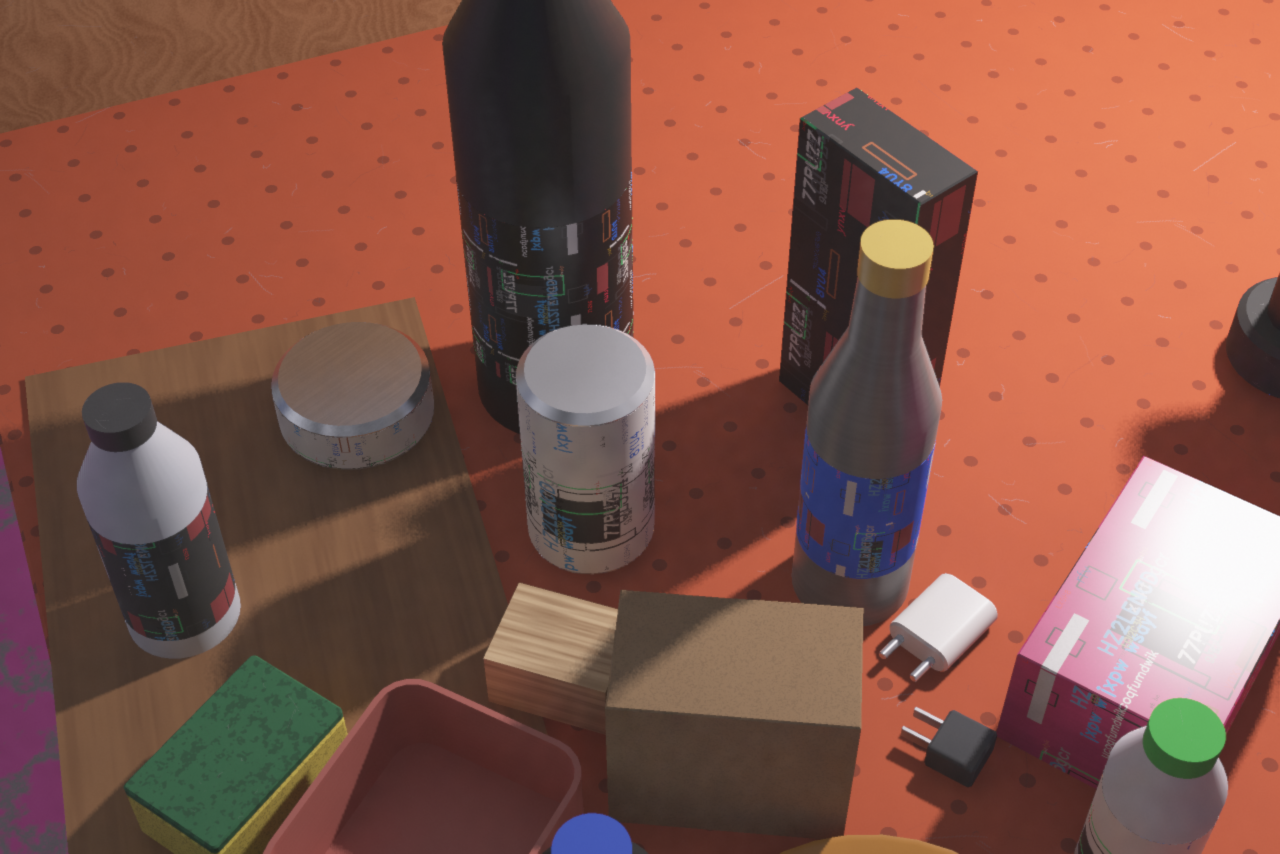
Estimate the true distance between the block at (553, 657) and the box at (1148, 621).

approx. 10.8 inches

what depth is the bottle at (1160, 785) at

approx. 28.4 inches

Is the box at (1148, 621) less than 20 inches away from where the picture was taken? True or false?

false

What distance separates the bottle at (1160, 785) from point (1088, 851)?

approx. 2.8 inches

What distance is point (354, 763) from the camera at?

approx. 31.5 inches

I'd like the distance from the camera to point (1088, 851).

approx. 30.6 inches

